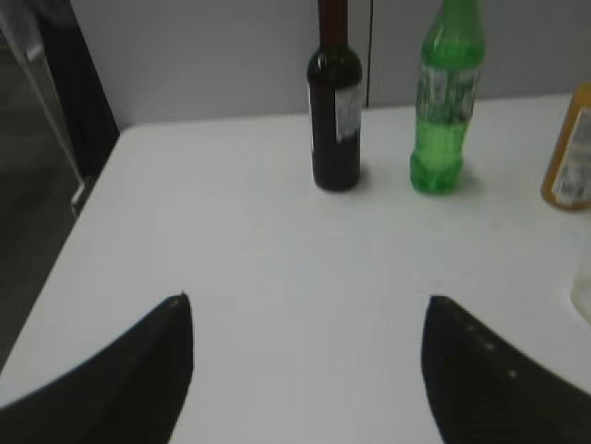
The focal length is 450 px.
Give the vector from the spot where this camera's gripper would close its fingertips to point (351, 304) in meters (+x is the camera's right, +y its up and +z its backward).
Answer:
(0.052, -0.063, -0.335)

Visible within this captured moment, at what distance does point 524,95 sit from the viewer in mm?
711

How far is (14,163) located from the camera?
2117mm

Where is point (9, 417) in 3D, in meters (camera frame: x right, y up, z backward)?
(-0.042, -0.031, -0.067)

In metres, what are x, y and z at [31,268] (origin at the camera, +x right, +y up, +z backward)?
(-0.915, -0.204, -1.575)

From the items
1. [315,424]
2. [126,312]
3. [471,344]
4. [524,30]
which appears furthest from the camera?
[524,30]

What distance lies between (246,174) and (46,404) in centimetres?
58.1

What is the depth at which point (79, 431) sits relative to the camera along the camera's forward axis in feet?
0.212

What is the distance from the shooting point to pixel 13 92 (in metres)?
2.693

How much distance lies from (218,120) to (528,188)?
1.567 ft

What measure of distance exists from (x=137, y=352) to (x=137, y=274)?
1.471ft

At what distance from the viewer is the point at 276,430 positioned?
36.5 cm

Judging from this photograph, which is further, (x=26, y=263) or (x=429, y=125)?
(x=26, y=263)

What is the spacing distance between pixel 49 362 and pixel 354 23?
1.806 feet

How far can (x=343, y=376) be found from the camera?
1.301 ft

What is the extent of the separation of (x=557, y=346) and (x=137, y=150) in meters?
0.612

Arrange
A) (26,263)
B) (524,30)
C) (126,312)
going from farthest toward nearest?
(26,263) → (524,30) → (126,312)

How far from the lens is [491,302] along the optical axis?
1.453 feet

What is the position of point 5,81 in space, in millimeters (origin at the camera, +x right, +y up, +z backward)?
(-1788, 778, -2792)

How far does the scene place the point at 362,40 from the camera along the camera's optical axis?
653mm

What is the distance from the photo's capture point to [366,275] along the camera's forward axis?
0.483 meters

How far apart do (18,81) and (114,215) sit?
2.741 m

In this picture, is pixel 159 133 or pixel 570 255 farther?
pixel 159 133

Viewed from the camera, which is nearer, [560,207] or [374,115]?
[560,207]

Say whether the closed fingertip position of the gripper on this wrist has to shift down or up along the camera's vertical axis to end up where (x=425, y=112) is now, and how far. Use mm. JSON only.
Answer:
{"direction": "up", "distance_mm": 139}

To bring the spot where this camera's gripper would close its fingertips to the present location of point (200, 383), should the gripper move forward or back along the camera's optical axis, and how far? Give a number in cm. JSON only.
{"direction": "forward", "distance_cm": 28.2}

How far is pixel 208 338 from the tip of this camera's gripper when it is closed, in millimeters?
342
